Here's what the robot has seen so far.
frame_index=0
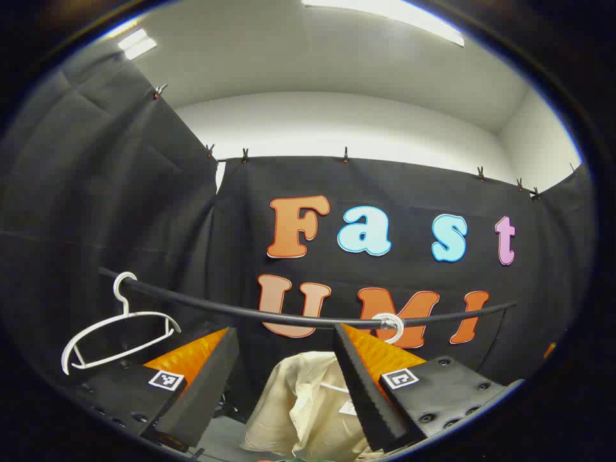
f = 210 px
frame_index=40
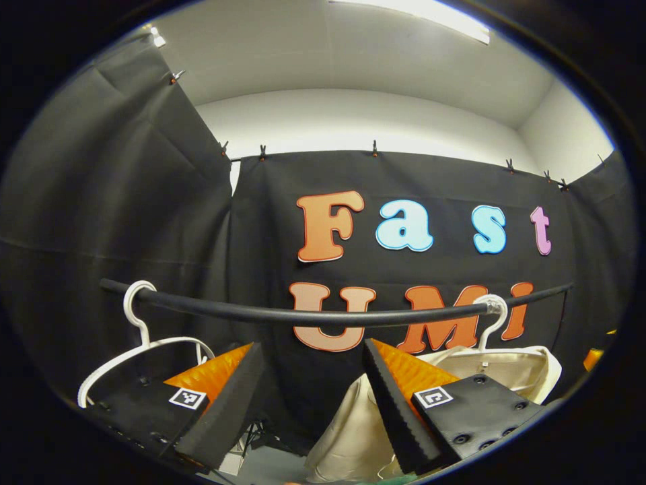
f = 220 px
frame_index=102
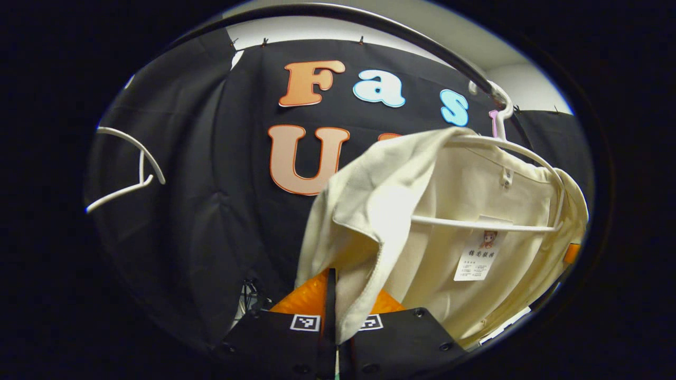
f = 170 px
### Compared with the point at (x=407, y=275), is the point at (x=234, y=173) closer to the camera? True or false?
false

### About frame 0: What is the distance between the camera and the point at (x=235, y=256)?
approx. 932 millimeters

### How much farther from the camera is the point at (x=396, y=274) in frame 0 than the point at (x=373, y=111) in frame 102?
187 millimeters

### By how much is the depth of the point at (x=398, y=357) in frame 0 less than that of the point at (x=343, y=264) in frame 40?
711 millimeters

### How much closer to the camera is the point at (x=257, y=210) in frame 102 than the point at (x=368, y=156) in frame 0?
326 millimeters

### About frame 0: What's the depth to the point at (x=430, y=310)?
approx. 741 millimeters

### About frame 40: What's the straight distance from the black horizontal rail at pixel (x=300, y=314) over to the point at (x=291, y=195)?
approx. 817 millimeters

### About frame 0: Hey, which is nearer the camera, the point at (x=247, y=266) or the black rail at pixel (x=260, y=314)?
the black rail at pixel (x=260, y=314)

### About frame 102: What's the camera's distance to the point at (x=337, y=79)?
approx. 569 millimeters

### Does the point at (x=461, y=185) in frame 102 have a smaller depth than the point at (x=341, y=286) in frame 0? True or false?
true

